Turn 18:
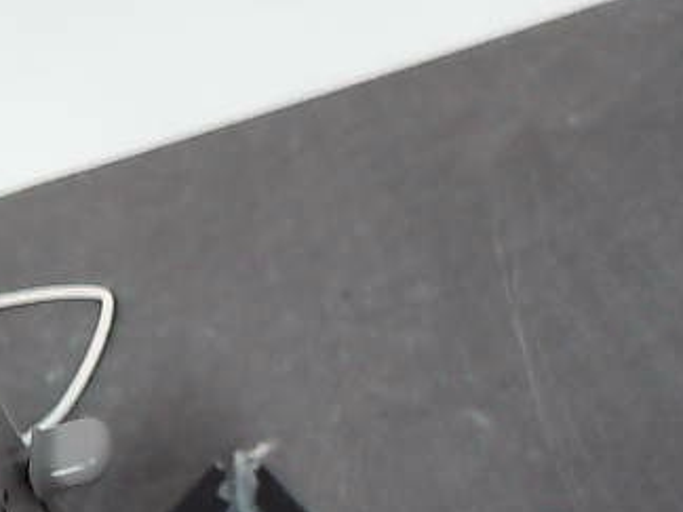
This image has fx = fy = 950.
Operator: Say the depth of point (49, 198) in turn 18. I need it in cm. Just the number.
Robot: 76.2
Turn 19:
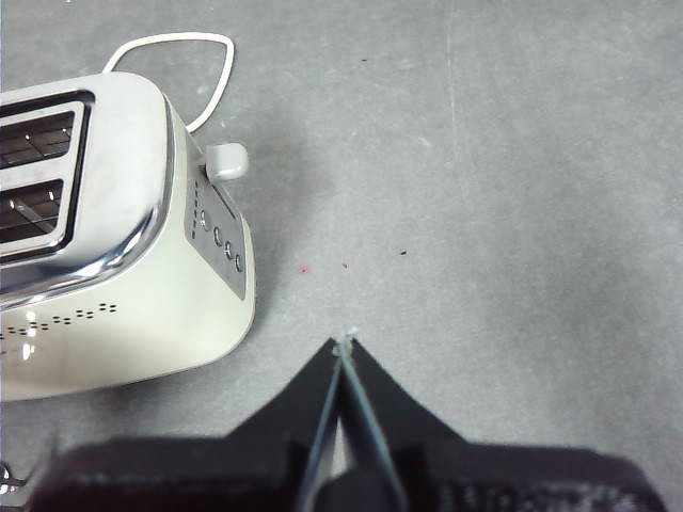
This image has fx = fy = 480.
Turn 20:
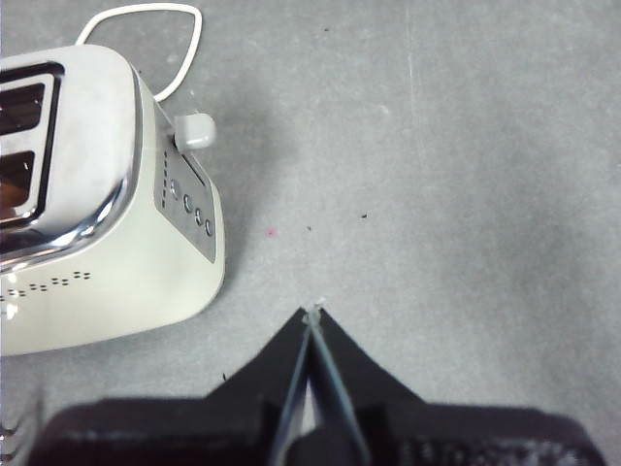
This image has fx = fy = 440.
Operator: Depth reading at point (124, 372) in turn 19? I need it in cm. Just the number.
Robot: 35.0
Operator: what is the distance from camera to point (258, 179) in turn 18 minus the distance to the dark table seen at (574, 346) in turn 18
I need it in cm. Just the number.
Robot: 21.6
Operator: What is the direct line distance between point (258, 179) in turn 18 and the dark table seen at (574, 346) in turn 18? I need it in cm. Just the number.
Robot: 29.9
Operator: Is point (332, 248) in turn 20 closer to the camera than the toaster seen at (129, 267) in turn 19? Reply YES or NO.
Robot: NO
